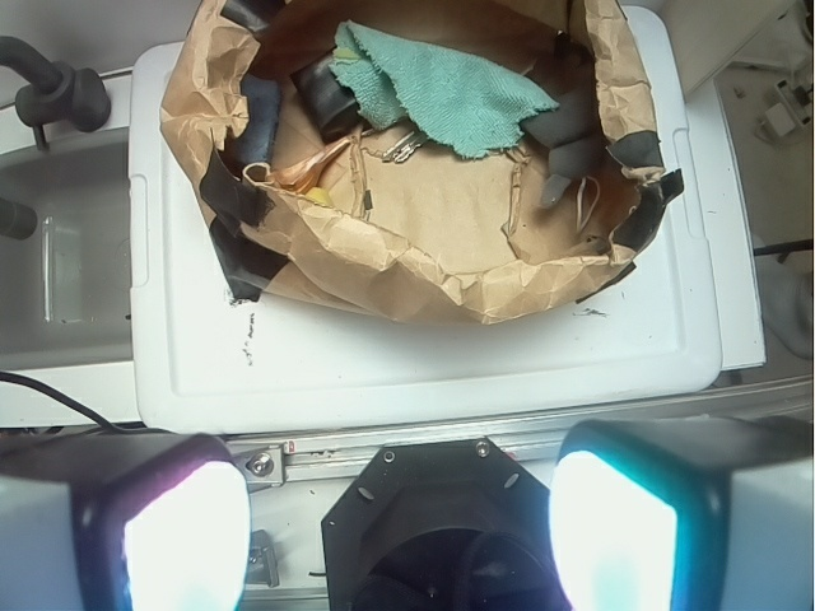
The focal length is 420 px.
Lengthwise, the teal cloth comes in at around 132 mm.
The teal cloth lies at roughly 290 mm from the camera.
